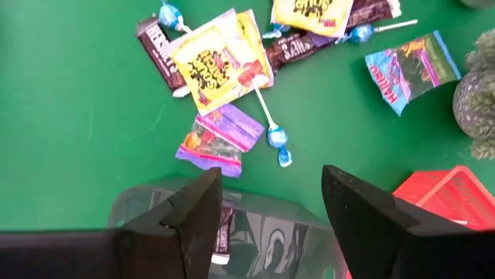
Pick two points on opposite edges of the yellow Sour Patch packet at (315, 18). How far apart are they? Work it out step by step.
True size: about 7.3 cm
Endpoints: (273, 18), (348, 18)
Size in the image = 348 - 273 = 75 px
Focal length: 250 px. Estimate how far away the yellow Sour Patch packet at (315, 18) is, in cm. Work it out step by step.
Depth = focal length * true size / size in the image = 250 * 7.3 / 75 = 24.3 cm
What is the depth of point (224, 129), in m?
0.264
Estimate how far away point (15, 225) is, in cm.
27.3
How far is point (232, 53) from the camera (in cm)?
25.5
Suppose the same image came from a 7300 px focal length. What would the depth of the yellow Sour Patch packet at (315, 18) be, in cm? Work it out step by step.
Depth = focal length * true size / size in the image = 7300 * 7.3 / 75 = 710.5 cm
